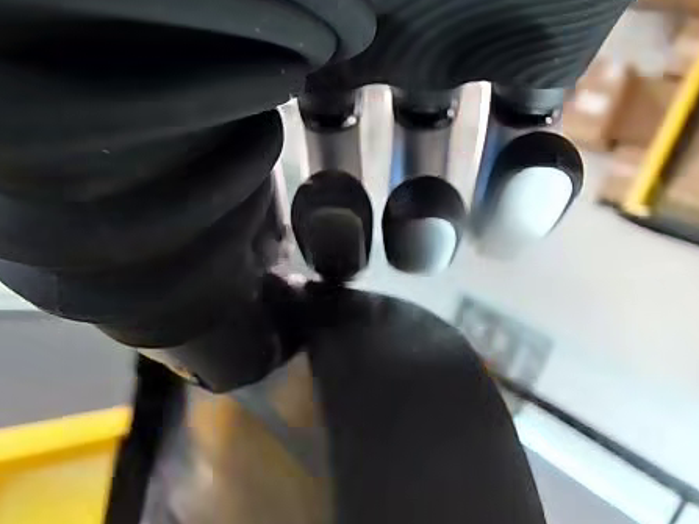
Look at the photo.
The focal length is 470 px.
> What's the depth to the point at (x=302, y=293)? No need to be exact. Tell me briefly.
It's about 5 inches away.
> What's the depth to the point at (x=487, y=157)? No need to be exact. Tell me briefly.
It's about 5 inches away.
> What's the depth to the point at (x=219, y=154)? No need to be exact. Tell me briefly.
It's about 3 inches away.
